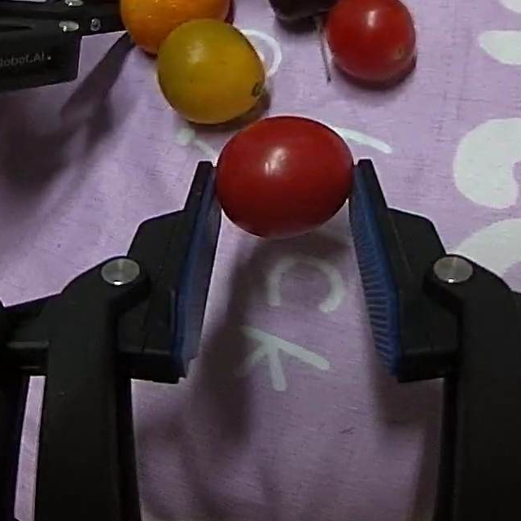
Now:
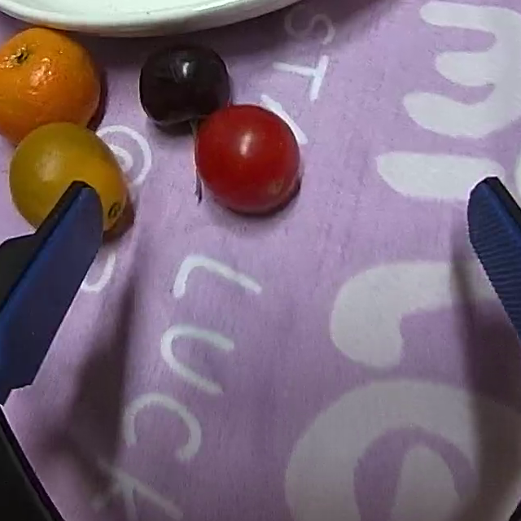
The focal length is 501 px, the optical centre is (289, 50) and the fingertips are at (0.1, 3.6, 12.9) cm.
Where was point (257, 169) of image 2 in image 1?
[382, 37]
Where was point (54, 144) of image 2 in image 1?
[199, 33]
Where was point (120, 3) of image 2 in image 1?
out of view
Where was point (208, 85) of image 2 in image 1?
out of view
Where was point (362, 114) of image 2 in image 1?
[461, 3]
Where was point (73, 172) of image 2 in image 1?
[219, 54]
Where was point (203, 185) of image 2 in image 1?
[331, 66]
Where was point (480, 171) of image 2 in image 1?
out of view
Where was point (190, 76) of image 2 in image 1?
out of view
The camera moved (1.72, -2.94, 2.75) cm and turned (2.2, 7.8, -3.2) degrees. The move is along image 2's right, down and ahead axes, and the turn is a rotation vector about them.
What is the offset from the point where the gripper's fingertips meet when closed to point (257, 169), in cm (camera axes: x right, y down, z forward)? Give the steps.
In image 1: (382, 37)
Lens distortion: small
With the camera's turn undone = (382, 37) rotated by (-2.2, -7.8, 3.2) degrees = (313, 60)
Shift in y = 60 - 169 = -109 px
Pixels from centre = 60 - 50 = 10 px
Depth = (focal length * move down - pixels from centre * move ahead) / shift = (501 * (-2.94) - 10 * 2.75) / (-109) = (-1472.94 - 27.5) / (-109) = -1500.44 / (-109) = 13.8 cm
Right of the camera = (x - centre x) * depth / focal length = (257 - 289) * 13.8 / 501 = -0.9 cm
Down from the camera = (y - centre y) * depth / focal length = (169 - 50) * 13.8 / 501 = 3.3 cm
Offset = (right, down, depth) - fingertips = (-0.9, 3.3, 13.8) - (0.1, 3.6, 12.9) = (-1.0, -0.3, 0.9) cm
Between the fingers? maybe
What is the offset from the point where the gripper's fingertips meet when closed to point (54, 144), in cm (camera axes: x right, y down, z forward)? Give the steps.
In image 1: (199, 33)
Lens distortion: too large to triangulate
Estimated depth ≈ 13.5 cm
Right of the camera ≈ -6.9 cm
Down from the camera ≈ 2.8 cm
Offset = (right, down, depth) - fingertips = (-6.9, 2.8, 13.5) - (0.1, 3.6, 12.9) = (-7.0, -0.8, 0.6) cm
Between the fingers? no
